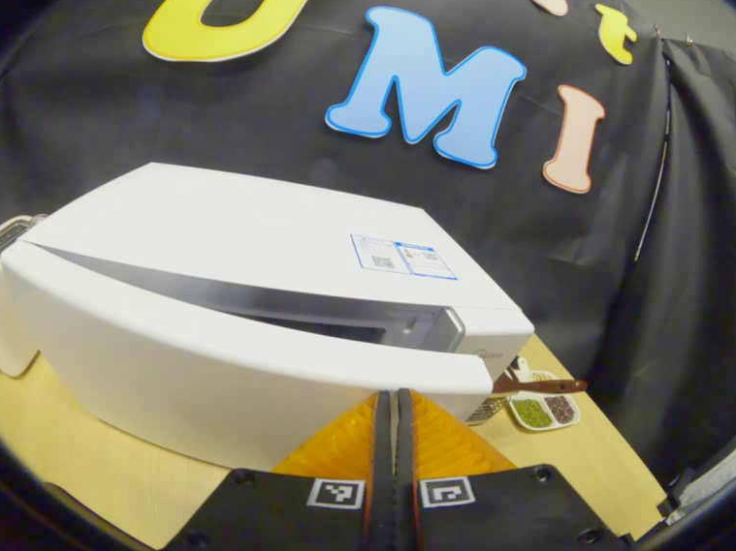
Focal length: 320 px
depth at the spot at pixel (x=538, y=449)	38 centimetres.
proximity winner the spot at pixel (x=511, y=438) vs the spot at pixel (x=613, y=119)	The spot at pixel (x=511, y=438).
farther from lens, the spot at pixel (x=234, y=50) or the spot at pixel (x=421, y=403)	The spot at pixel (x=234, y=50).
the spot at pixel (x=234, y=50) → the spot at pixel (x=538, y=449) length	90 centimetres.
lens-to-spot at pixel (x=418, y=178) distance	57 centimetres.
